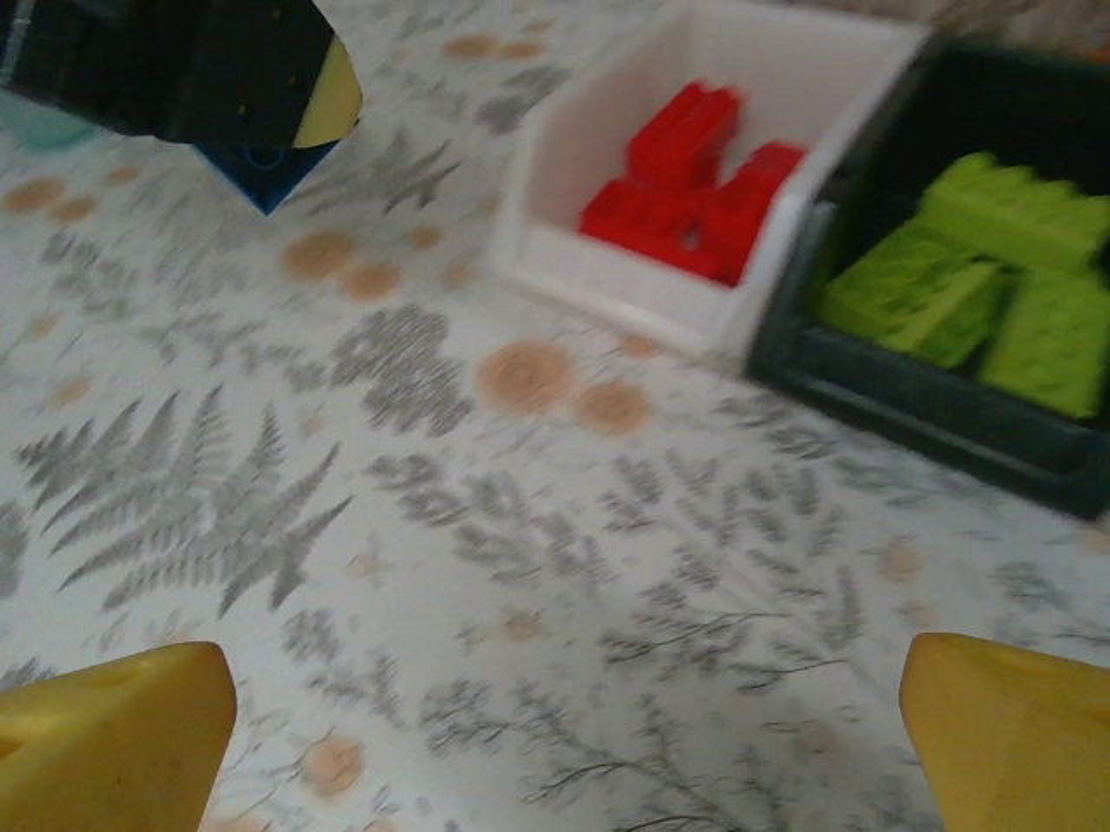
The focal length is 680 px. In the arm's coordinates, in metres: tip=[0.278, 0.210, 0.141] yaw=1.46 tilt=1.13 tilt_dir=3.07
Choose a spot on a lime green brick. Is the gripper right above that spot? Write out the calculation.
Lime green brick: pixel (1027, 221)
Spot straight below the gripper: (602, 825)
Error right in the picture ≈ 0.178 m
Error up in the picture ≈ 0.191 m
Picture right, in the arm's axes = (cos(yaw), sin(yaw)) = (cos(1.46), sin(1.46)) = (0.111, 0.994)
Picture up, in the arm's axes = (-sin(yaw), cos(yaw)) = (-0.994, 0.111)
Move = error right × picture right + error up × picture up = 0.178 × (0.111, 0.994) + 0.191 × (-0.994, 0.111) = (-0.170, 0.198) m
New position = tip + move = (0.278, 0.210) + (-0.170, 0.198) = (0.108, 0.408) m
Length of the move = √((-0.170)² + 0.198²) = 0.261 m
Lined up (within 0.02 m)? 0.261 ≥ 0.02, so no
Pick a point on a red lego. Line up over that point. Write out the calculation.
Red lego: pixel (677, 151)
Spot straight below the gripper: (602, 825)
Error right in the picture ≈ 0.050 m
Error up in the picture ≈ 0.259 m
Picture right, in the arm's axes = (cos(yaw), sin(yaw)) = (cos(1.46), sin(1.46)) = (0.111, 0.994)
Picture up, in the arm's axes = (-sin(yaw), cos(yaw)) = (-0.994, 0.111)
Move = error right × picture right + error up × picture up = 0.050 × (0.111, 0.994) + 0.259 × (-0.994, 0.111) = (-0.252, 0.078) m
New position = tip + move = (0.278, 0.210) + (-0.252, 0.078) = (0.026, 0.288) m
Length of the move = √((-0.252)² + 0.078²) = 0.264 m
Lined up already (within 0.02 m)? 0.264 ≥ 0.02, so no
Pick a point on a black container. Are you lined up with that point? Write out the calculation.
Black container: pixel (1031, 108)
Spot straight below the gripper: (602, 825)
Error right in the picture ≈ 0.195 m
Error up in the picture ≈ 0.244 m
Picture right, in the arm's axes = (cos(yaw), sin(yaw)) = (cos(1.46), sin(1.46)) = (0.111, 0.994)
Picture up, in the arm's axes = (-sin(yaw), cos(yaw)) = (-0.994, 0.111)
Move = error right × picture right + error up × picture up = 0.195 × (0.111, 0.994) + 0.244 × (-0.994, 0.111) = (-0.221, 0.221) m
New position = tip + move = (0.278, 0.210) + (-0.221, 0.221) = (0.057, 0.431) m
Length of the move = √((-0.221)² + 0.221²) = 0.313 m
Lined up (within 0.02 m)? 0.313 ≥ 0.02, so no
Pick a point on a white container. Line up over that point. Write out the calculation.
White container: pixel (816, 70)
Spot straight below the gripper: (602, 825)
Error right in the picture ≈ 0.121 m
Error up in the picture ≈ 0.299 m
Picture right, in the arm's axes = (cos(yaw), sin(yaw)) = (cos(1.46), sin(1.46)) = (0.111, 0.994)
Picture up, in the arm's axes = (-sin(yaw), cos(yaw)) = (-0.994, 0.111)
Move = error right × picture right + error up × picture up = 0.121 × (0.111, 0.994) + 0.299 × (-0.994, 0.111) = (-0.284, 0.153) m
New position = tip + move = (0.278, 0.210) + (-0.284, 0.153) = (-0.006, 0.363) m
Length of the move = √((-0.284)² + 0.153²) = 0.323 m
Lined up already (within 0.02 m)? 0.323 ≥ 0.02, so no
